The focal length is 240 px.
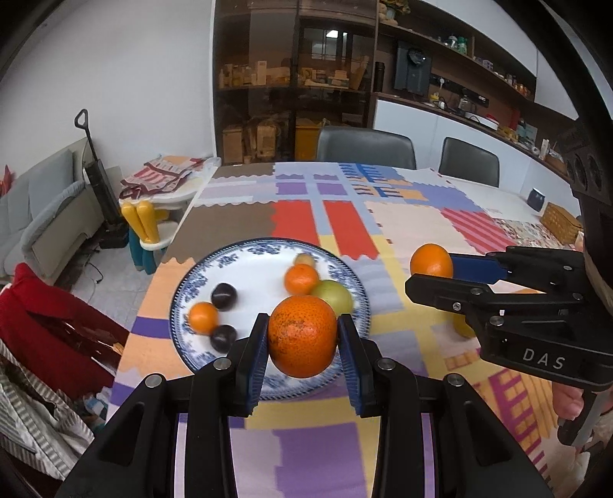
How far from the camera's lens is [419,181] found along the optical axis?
0.614m

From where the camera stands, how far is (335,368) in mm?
193

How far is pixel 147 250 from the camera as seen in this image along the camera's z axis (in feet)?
3.587

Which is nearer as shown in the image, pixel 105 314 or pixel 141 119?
pixel 105 314

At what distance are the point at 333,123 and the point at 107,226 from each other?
1.925 m

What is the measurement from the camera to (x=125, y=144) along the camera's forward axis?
1.199 metres

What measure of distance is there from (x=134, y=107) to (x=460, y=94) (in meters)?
2.393

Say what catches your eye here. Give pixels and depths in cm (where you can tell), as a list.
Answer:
- blue-and-white plate (192, 291): 25.2 cm
- green fruit (334, 297): 21.3 cm
- yellow fruit (462, 330): 21.8 cm
- small tan fruit (305, 260): 28.6 cm
- wicker basket (561, 222)

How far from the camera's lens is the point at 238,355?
8.8cm

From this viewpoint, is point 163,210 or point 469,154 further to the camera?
point 163,210

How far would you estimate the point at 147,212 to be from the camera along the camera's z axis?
0.958m

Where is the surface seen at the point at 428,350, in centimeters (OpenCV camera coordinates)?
(13.6, 9.8, 21.8)

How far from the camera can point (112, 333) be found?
0.298 m

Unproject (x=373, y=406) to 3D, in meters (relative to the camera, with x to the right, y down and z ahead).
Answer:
(0.024, 0.050, 0.067)

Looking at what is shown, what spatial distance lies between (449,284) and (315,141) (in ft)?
4.095

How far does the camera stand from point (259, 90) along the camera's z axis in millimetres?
1081

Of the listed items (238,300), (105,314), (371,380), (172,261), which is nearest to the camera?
(371,380)

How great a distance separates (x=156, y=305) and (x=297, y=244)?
0.203 metres
